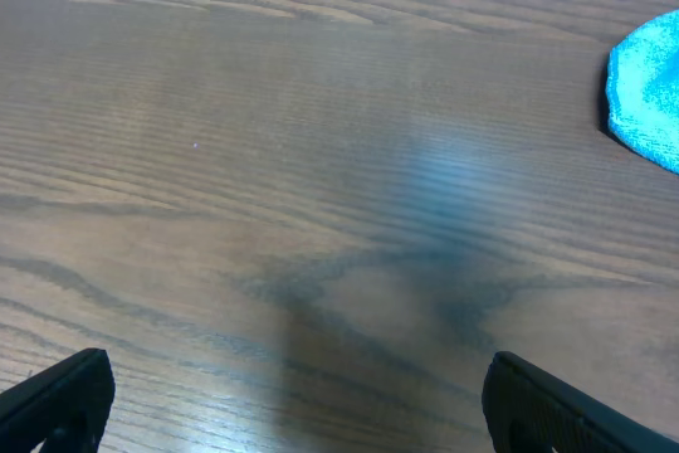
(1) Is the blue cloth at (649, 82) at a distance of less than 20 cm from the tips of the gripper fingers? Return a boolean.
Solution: False
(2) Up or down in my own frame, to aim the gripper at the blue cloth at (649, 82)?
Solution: Up
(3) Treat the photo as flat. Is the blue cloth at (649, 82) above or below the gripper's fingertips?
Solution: Above
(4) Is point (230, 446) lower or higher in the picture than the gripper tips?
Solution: Lower
